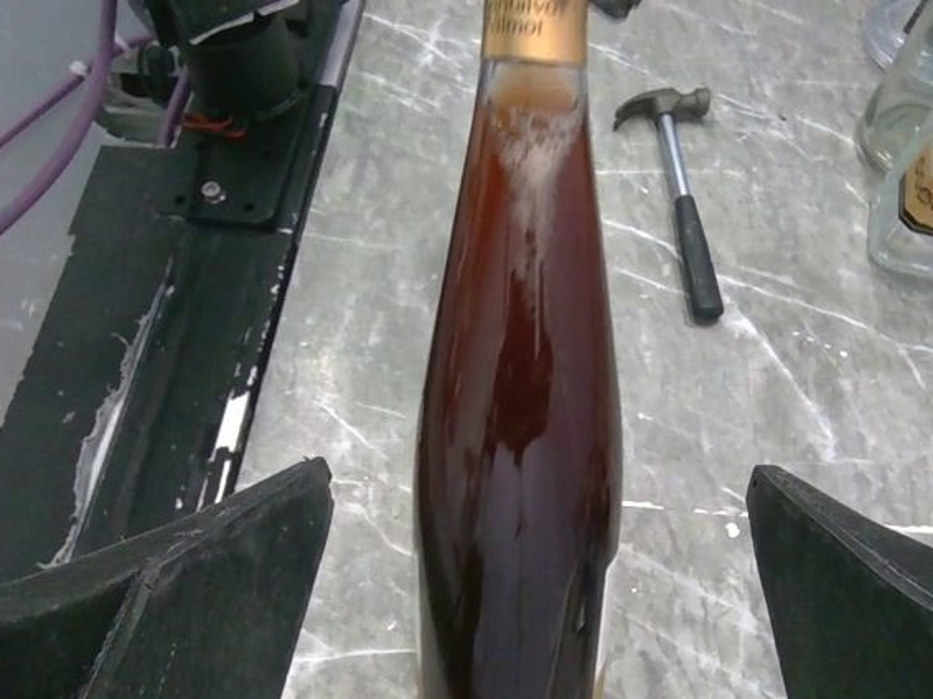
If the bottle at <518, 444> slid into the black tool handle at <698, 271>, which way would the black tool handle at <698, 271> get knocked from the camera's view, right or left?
Right
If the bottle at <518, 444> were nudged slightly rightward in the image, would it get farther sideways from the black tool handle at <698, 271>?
No
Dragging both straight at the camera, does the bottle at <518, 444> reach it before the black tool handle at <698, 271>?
Yes
